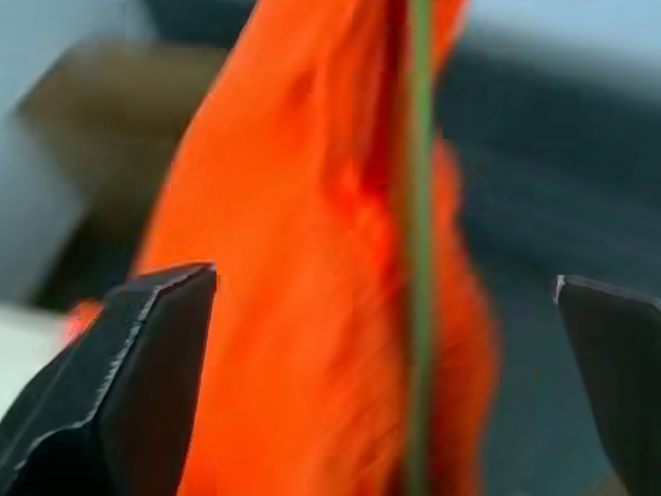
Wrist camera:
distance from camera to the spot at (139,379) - 6.9cm
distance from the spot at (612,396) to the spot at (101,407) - 7.5cm
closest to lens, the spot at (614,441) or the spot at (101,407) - the spot at (101,407)
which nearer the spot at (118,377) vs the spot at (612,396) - the spot at (118,377)
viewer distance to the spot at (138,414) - 6.8cm
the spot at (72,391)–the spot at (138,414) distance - 0.8cm
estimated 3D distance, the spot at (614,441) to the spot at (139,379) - 7.2cm
